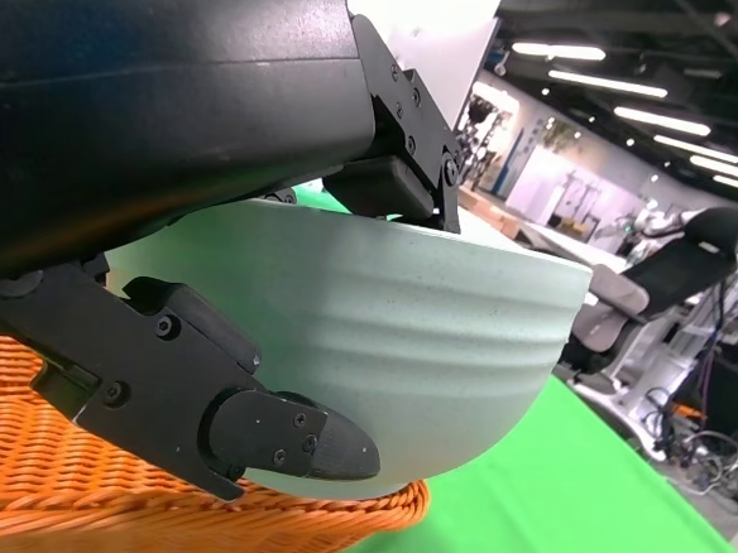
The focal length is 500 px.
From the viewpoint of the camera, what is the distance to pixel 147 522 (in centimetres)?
20.1

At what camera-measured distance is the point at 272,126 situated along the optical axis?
0.062 m

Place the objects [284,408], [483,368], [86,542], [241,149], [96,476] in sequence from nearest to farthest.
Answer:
[241,149] → [284,408] → [483,368] → [86,542] → [96,476]

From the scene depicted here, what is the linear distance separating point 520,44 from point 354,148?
6.169m

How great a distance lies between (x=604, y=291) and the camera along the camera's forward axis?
1725mm

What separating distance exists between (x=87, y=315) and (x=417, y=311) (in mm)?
60

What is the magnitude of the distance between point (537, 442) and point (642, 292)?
1.379 metres

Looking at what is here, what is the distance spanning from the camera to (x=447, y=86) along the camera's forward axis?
1.234 meters

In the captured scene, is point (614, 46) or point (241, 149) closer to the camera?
point (241, 149)

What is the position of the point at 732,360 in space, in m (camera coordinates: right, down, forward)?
(1.968, 0.455, 2.580)

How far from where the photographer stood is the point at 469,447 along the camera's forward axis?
0.427 feet

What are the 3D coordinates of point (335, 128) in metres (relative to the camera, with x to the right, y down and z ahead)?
(-0.005, -0.021, 0.070)

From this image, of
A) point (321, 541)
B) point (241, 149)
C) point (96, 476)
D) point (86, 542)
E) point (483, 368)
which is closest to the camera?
point (241, 149)

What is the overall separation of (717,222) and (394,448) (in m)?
2.114

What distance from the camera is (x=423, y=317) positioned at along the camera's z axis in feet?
0.337

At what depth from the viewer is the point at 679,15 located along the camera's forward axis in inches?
170.79

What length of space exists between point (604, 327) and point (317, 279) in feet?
5.994

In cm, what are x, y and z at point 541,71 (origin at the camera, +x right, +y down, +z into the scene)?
(192.1, -228.5, 546.9)

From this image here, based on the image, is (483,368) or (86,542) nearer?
(483,368)

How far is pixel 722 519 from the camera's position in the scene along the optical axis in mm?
2105

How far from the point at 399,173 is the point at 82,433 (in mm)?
315

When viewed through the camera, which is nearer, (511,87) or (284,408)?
(284,408)

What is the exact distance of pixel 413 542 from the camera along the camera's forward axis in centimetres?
35.8
